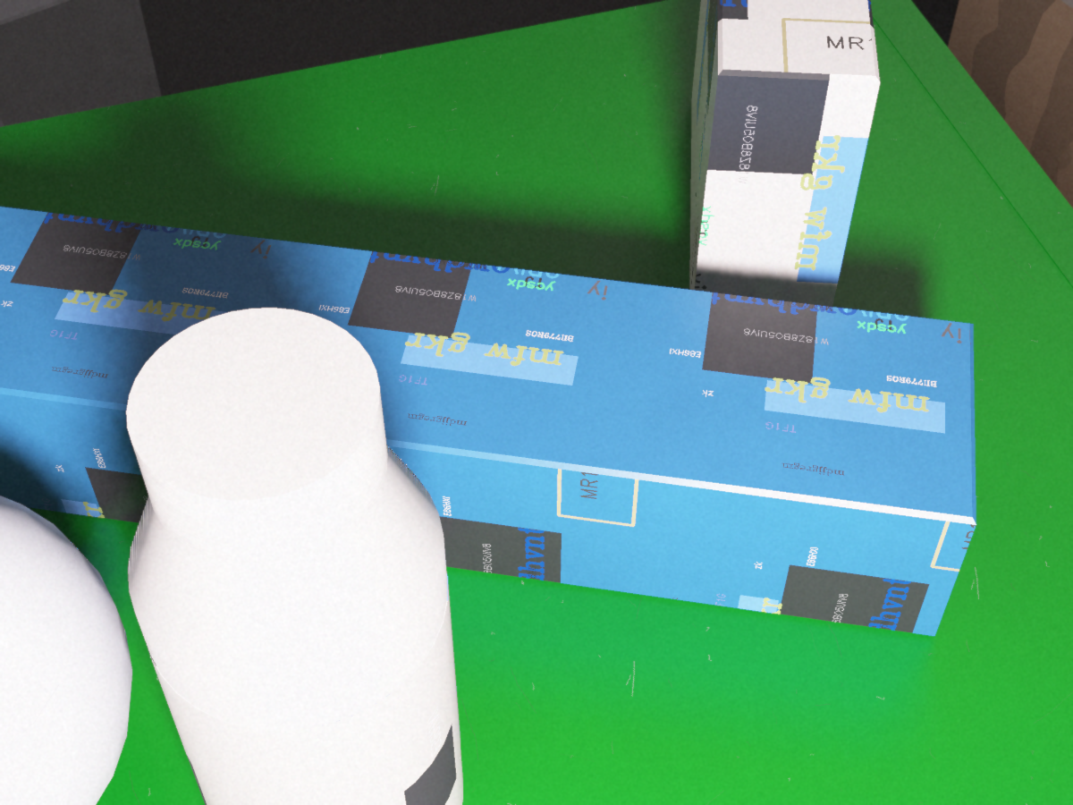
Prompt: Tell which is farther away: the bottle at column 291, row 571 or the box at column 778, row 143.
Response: The box.

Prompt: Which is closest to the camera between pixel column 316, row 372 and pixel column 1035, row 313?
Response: Pixel column 316, row 372.

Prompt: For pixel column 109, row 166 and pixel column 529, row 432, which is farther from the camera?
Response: Pixel column 109, row 166.

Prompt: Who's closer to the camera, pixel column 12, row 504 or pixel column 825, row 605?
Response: Pixel column 12, row 504.

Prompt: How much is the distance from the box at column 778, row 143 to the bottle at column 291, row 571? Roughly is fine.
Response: 14 centimetres.

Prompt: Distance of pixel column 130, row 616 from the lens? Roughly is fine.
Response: 29 centimetres.

